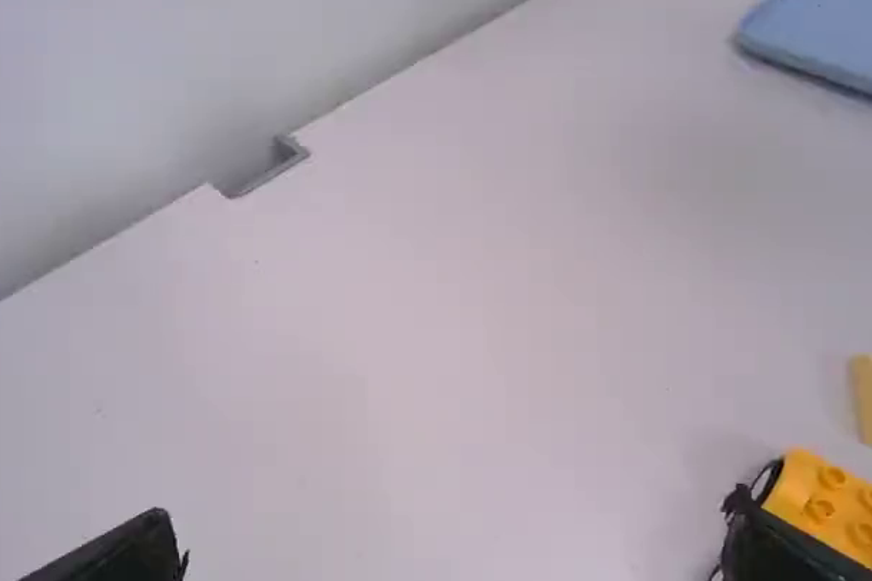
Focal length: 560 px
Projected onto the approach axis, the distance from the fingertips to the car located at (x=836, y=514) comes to 3.7 inches.
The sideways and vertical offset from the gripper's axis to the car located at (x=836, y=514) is 6.0 inches right and 3.4 inches down.
